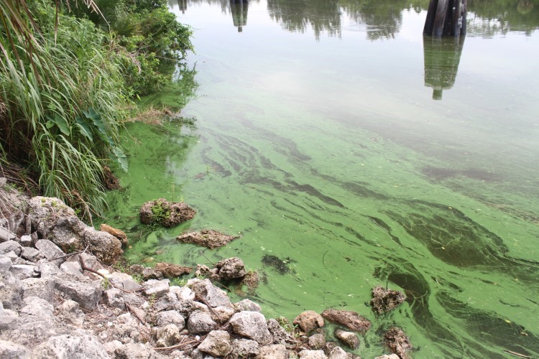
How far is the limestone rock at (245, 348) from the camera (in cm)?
237.5
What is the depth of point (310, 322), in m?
2.86
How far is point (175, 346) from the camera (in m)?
2.31
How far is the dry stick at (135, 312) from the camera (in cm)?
253.5
